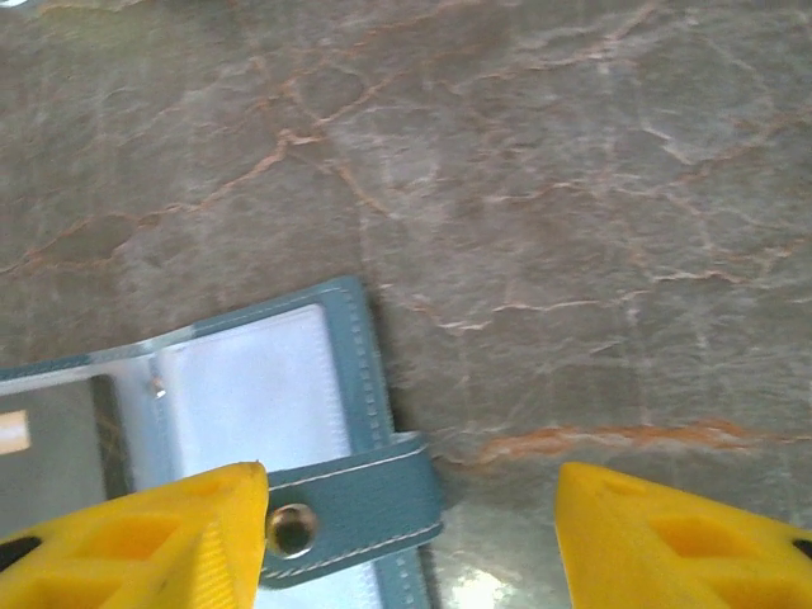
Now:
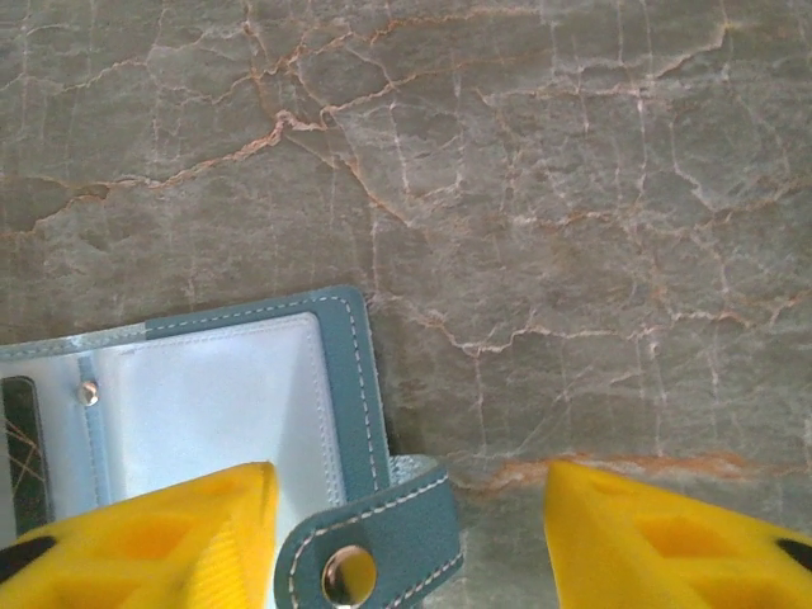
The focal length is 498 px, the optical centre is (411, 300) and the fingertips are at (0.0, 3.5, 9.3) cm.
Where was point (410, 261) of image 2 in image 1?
[395, 251]
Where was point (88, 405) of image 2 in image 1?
[157, 397]
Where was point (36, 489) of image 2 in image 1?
[120, 466]
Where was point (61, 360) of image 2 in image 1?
[135, 361]
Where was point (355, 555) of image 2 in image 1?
[297, 512]
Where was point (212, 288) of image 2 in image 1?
[239, 292]
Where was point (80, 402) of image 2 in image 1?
[151, 396]
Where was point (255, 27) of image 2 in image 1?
[260, 60]
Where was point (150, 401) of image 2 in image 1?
[198, 390]
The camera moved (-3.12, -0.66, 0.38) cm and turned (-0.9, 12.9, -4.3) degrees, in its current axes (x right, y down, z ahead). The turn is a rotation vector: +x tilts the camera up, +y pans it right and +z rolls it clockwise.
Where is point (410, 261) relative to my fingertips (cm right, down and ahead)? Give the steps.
Same point in image 1: (395, 251)
Lens distortion: small
Corrected for the turn = (395, 251) rotated by (0.9, -12.9, 4.3) degrees = (284, 236)
Shift in x = 284 - 410 = -126 px
Pixels from centre = 284 - 411 = -127 px
Depth = (focal length × move right - pixels from centre × move ahead) / shift = (498 × (-3.12) - (-127) × 0.38) / (-126) = (-1553.76 - (-48.26)) / (-126) = -1505.5 / (-126) = 11.9 cm
Right of the camera = (x - centre x) × depth / focal length = (410 - 411) × 11.9 / 498 = 0.0 cm
Down from the camera = (y - centre y) × depth / focal length = (261 - 300) × 11.9 / 498 = -0.9 cm
Offset = (right, down, depth) - fingertips = (0.0, -0.9, 11.9) - (0.0, 3.5, 9.3) = (0.0, -4.4, 2.6) cm
Between the fingers? no
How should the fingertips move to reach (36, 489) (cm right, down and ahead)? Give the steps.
Same point in image 1: (120, 466)
Lens distortion: small
Corrected for the turn = (120, 466) rotated by (0.9, -12.9, 4.3) degrees = (-69, 456)
Shift in x = -69 - 36 = -105 px
Pixels from centre = -69 - 411 = -480 px
Depth = (focal length × move right - pixels from centre × move ahead) / shift = (498 × (-3.12) - (-480) × 0.38) / (-105) = (-1553.76 - (-182.4)) / (-105) = -1371.36 / (-105) = 13.1 cm
Right of the camera = (x - centre x) × depth / focal length = (36 - 411) × 13.1 / 498 = -9.9 cm
Down from the camera = (y - centre y) × depth / focal length = (489 - 300) × 13.1 / 498 = 5.0 cm
Offset = (right, down, depth) - fingertips = (-9.9, 5.0, 13.1) - (0.0, 3.5, 9.3) = (-9.9, 1.5, 3.8) cm
Between the fingers? no
